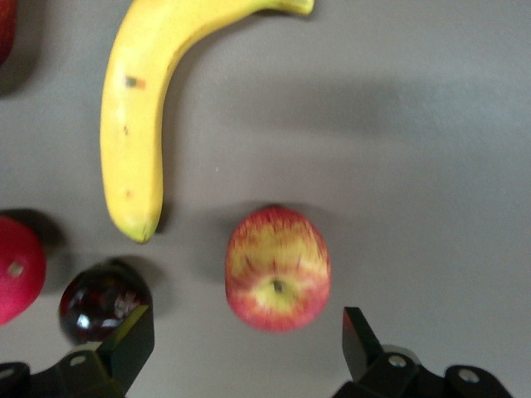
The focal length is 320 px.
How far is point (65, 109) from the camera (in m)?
0.213
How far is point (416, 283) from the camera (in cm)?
25.9
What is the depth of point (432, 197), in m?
0.236
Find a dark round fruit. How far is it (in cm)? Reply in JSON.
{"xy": [104, 303], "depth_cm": 20.7}
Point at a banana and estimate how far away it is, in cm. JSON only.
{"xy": [145, 109], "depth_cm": 17.7}
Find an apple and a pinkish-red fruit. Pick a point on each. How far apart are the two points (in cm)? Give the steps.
Apple: pixel (278, 267), depth ~ 18.1 cm
Pinkish-red fruit: pixel (17, 269), depth ~ 20.1 cm
Difference in the image plane ~ 16.4 cm
Depth difference = 20.1 - 18.1 = 2.0 cm
Straight-line distance = sqrt(difference in the image plane**2 + depth difference**2) = sqrt(16.4**2 + 2.0**2) = 16.5 cm
